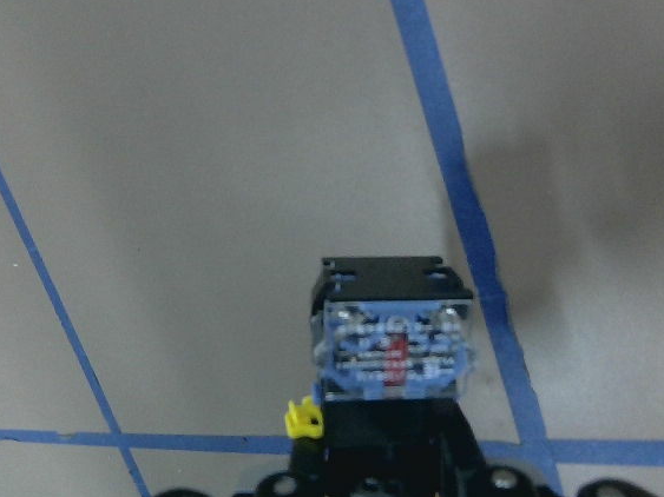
Where along the depth axis is point x=607, y=94, counting from the camera in centimetres? Return JSON.
Answer:
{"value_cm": 14.7}
How much distance separates the camera from point x=195, y=219 in centimetres? Return JSON.
Answer:
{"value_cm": 23.6}
Find the depth of point x=216, y=4. In centimetres, please. Return JSON.
Answer:
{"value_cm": 19.5}
Point x=11, y=289 is how far from point x=635, y=258 in centimetres? Return JSON.
Answer:
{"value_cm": 32.6}
